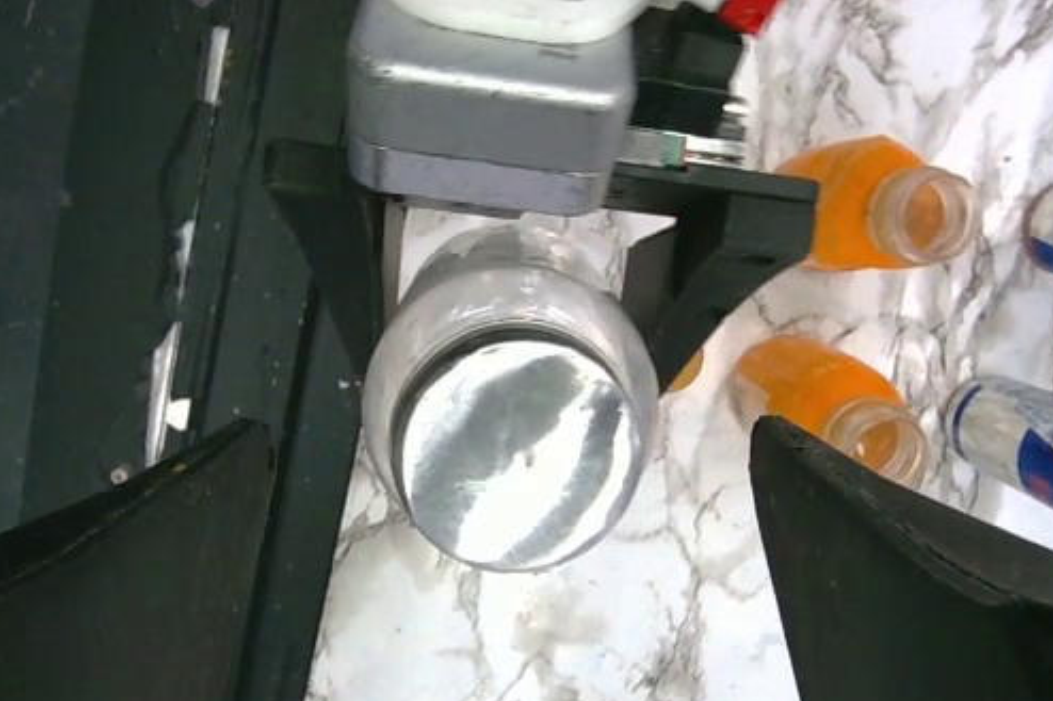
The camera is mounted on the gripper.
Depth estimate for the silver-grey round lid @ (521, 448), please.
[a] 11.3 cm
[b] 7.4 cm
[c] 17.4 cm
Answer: [c] 17.4 cm
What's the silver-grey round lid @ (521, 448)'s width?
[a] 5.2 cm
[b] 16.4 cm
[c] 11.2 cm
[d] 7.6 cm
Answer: [a] 5.2 cm
